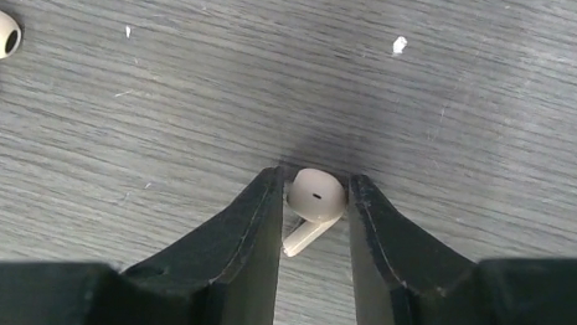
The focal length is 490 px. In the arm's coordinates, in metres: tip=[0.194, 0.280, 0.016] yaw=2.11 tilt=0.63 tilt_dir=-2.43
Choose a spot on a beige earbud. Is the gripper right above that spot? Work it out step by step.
Beige earbud: pixel (318, 194)
Where the gripper would land: (312, 185)
Gap right in the image ~ 0.002 m
Gap up in the image ~ 0.000 m
Image right, in the arm's axes = (cos(yaw), sin(yaw)) = (cos(2.11), sin(2.11)) = (-0.513, 0.858)
Image up, in the arm's axes = (-sin(yaw), cos(yaw)) = (-0.858, -0.513)
Move = gap right * image right + gap up * image up = 0.002 * (-0.513, 0.858) + 0.000 * (-0.858, -0.513) = (-0.001, 0.002) m
Goal = tip + move = (0.194, 0.280) + (-0.001, 0.002) = (0.193, 0.282) m
Distance to move = sqrt((-0.001)**2 + 0.002**2) = 0.002 m
Lined up (within 0.02 m)? 0.002 < 0.02, so yes
